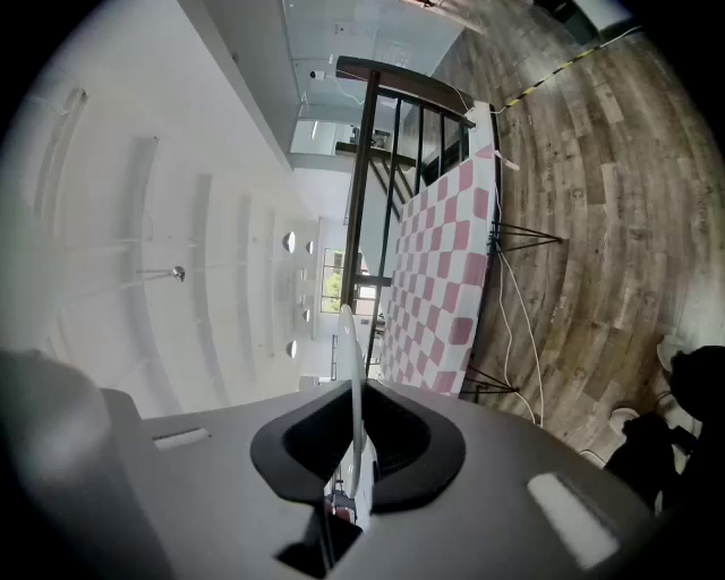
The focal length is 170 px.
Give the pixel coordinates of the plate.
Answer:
(354, 363)

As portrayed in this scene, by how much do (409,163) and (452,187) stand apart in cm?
236.2

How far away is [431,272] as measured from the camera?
0.583 meters

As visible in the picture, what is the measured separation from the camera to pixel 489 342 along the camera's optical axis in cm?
103.1

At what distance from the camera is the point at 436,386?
47.0 cm

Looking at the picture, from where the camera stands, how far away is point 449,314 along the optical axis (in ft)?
1.511

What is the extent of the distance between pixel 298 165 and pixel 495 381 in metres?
4.285

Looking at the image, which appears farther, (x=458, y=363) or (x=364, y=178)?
(x=364, y=178)

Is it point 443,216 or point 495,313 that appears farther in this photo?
point 495,313

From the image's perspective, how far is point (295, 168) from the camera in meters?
2.869

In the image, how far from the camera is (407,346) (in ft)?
2.361

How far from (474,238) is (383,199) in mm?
2313

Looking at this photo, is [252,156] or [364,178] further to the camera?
[252,156]

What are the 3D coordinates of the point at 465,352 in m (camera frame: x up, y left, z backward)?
(-0.177, -0.294, -0.439)

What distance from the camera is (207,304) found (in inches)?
104.64

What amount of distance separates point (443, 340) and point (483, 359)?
0.951 metres

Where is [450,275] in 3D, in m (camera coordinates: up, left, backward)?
(0.046, -0.255, -0.470)

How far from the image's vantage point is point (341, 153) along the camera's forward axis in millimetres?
2065
